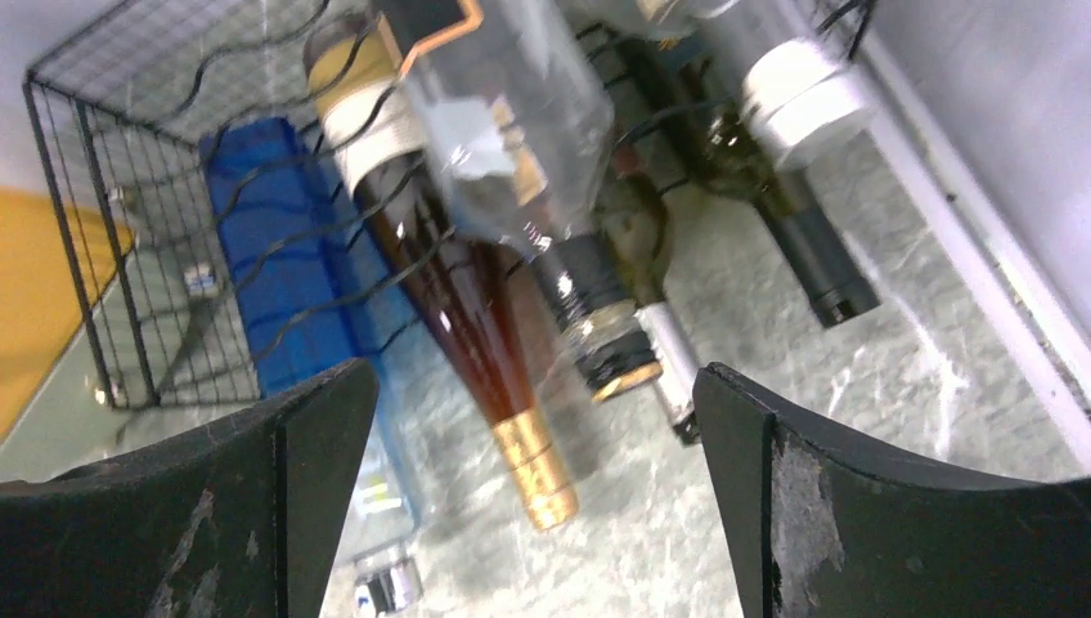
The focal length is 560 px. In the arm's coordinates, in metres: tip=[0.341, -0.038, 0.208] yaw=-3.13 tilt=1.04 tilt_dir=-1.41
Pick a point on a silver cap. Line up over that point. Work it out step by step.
Silver cap: at (387, 591)
Going straight down, the gripper lands at: (574, 380)
Offset right in the image: about -0.127 m
Offset up in the image: about -0.111 m
Image right, in the arm's axes = (cos(yaw), sin(yaw)) = (cos(-3.13), sin(-3.13)) = (-1.000, -0.012)
Image up, in the arm's axes = (-sin(yaw), cos(yaw)) = (0.012, -1.000)
Move = offset right * image right + offset up * image up = -0.127 * (-1.000, -0.012) + (-0.111) * (0.012, -1.000) = (0.126, 0.113) m
Goal = tip + move = (0.341, -0.038) + (0.126, 0.113) = (0.467, 0.075) m
Length of the move = sqrt(0.126^2 + 0.113^2) = 0.169 m
Lined up before the move (within 0.02 m)? 0.169 >= 0.02, so no
